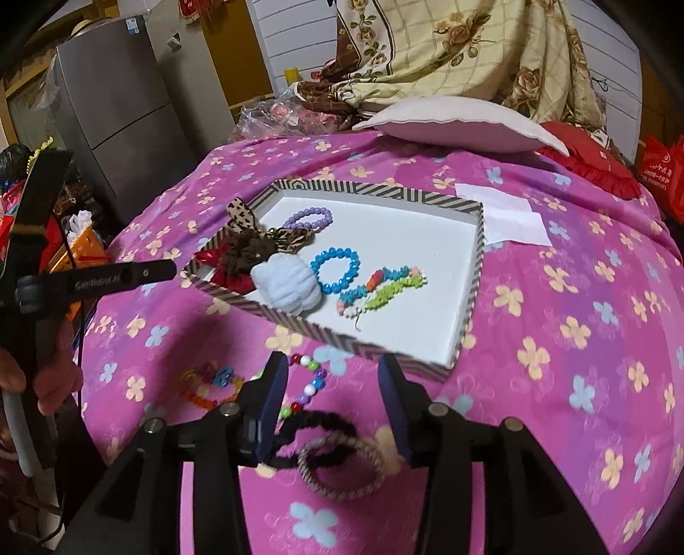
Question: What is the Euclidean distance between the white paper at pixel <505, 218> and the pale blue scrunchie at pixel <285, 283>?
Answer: 29.9cm.

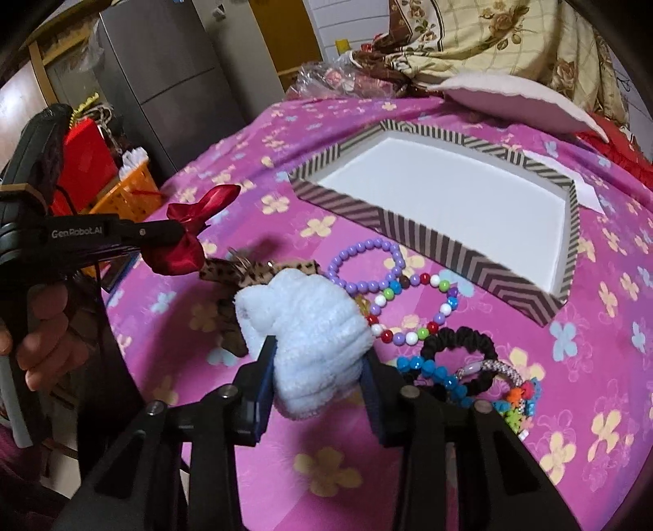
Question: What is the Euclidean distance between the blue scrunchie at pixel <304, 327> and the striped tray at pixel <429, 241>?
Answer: 14.3cm.

